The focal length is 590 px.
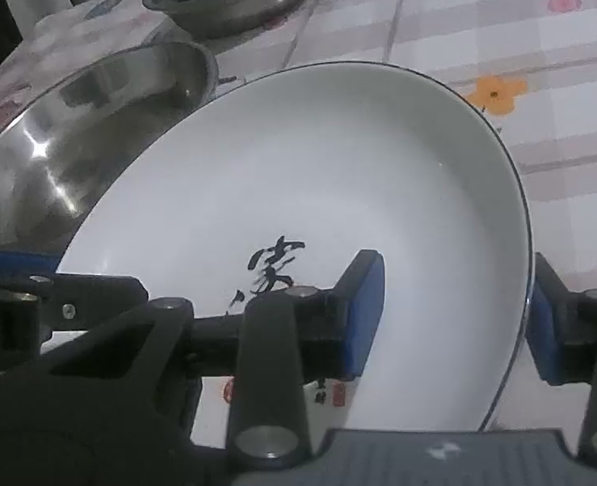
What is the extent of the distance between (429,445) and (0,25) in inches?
86.38

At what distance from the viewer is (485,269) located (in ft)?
0.465

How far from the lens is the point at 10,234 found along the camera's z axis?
14.03 inches

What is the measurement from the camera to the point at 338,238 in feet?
0.618

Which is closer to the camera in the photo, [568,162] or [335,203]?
[335,203]

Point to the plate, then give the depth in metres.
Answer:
[307,188], 0.203 metres

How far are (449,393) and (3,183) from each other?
34.7cm

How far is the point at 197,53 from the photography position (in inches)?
14.30

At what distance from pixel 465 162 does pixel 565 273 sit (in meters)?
0.070

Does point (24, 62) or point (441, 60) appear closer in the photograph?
point (441, 60)

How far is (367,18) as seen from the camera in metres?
0.396

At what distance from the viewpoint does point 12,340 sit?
5.70 inches

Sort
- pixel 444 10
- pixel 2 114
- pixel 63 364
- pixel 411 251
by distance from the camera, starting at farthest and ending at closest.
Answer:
pixel 2 114
pixel 444 10
pixel 411 251
pixel 63 364

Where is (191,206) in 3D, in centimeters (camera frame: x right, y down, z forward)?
(-4.0, -1.2, 22.1)

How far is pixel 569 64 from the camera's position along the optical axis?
0.903 feet

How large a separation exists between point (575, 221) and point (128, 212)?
0.167 m

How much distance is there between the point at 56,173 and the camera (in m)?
0.386

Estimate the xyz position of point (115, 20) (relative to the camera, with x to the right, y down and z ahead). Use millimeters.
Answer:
(-213, -233, 623)
